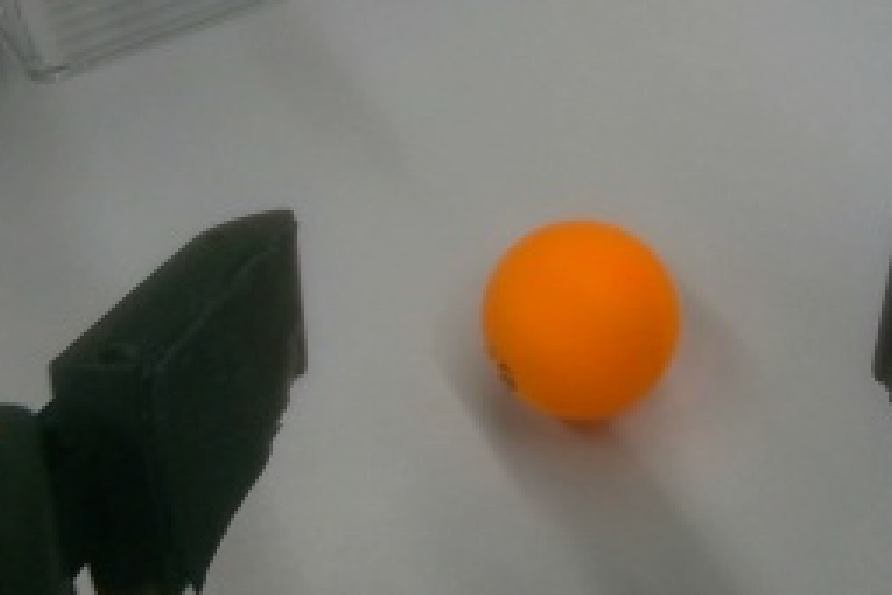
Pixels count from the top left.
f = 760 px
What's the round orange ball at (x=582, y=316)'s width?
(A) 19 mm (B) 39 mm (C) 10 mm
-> (B) 39 mm
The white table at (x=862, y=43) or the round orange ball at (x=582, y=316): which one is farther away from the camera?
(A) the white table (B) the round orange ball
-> (A) the white table
